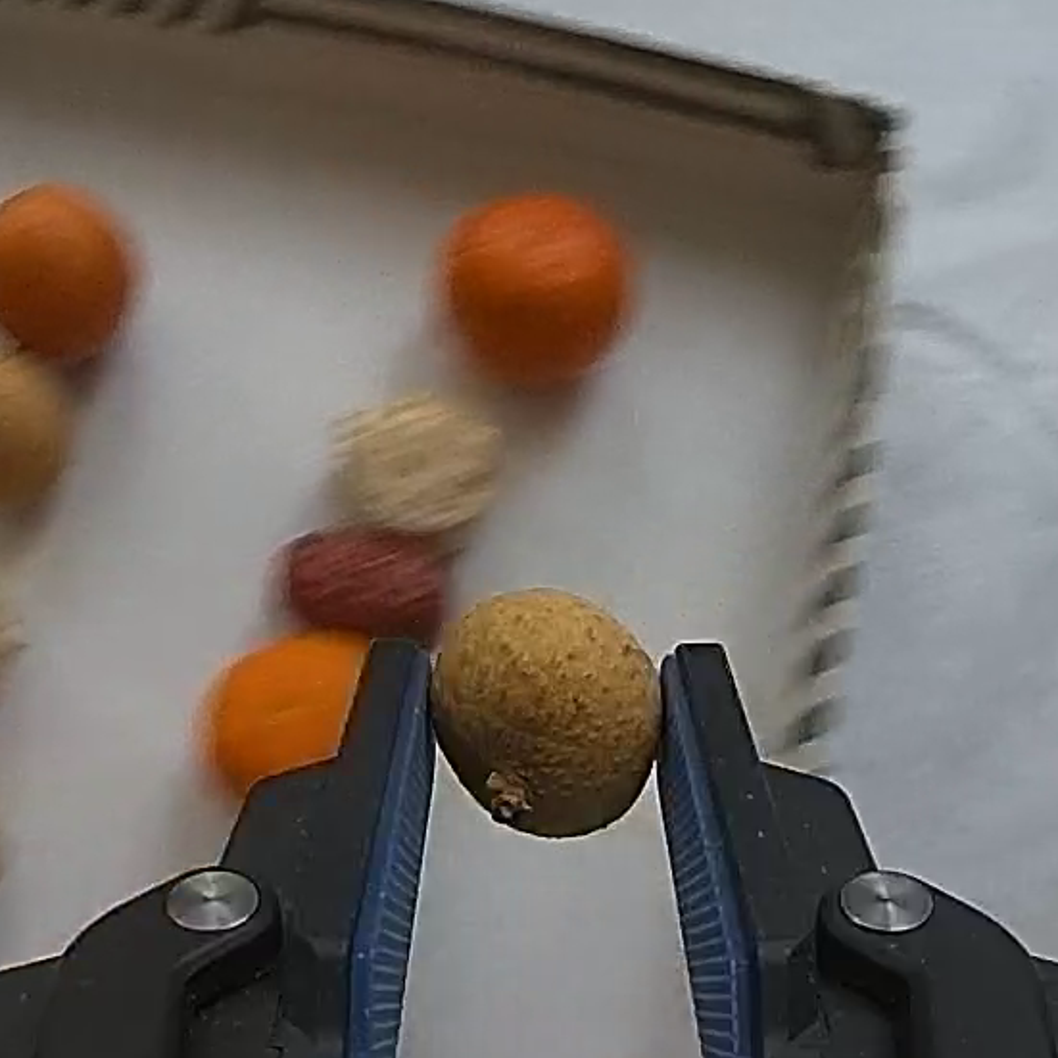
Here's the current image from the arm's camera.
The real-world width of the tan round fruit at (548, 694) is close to 2.2 cm.
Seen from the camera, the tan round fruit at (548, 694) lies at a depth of 10.8 cm.
